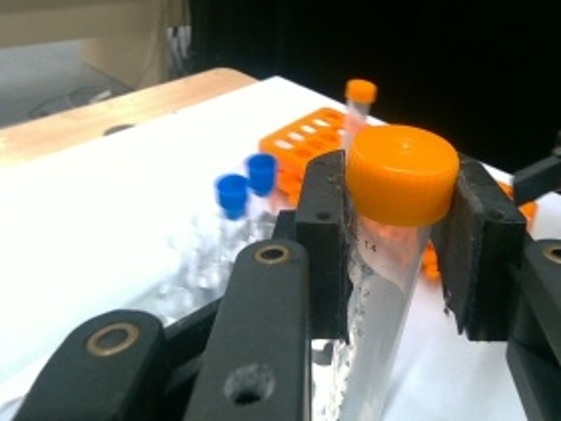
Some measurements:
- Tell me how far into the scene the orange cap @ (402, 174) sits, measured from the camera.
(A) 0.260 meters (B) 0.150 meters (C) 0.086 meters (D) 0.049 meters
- C
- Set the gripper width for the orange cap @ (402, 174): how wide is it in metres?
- 0.023 meters.
